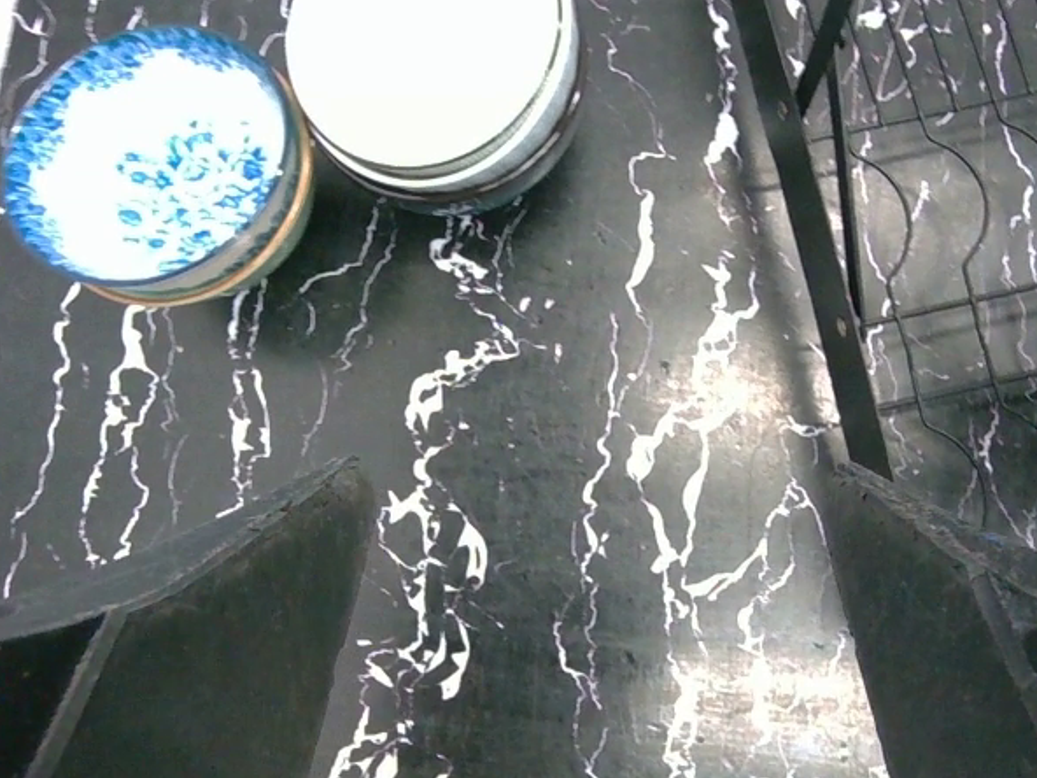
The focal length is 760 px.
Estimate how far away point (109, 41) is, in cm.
31.6
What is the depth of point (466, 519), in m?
0.35
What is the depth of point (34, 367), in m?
0.37
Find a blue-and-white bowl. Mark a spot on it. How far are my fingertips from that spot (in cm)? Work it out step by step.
Where the fingertips would meet: pixel (595, 476), depth ≈ 14.9 cm
Blue-and-white bowl: pixel (160, 146), depth ≈ 33.9 cm
Forward = object depth - fingertip depth = 33.9 - 14.9 = 19.0 cm
Right of the fingertips ≈ -20.0 cm
Down from the fingertips ≈ -12.6 cm
Total distance = sqrt(forward^2 + right^2 + down^2) = sqrt(19.0^2 + (-20.0)^2 + (-12.6)^2) = 30.3 cm
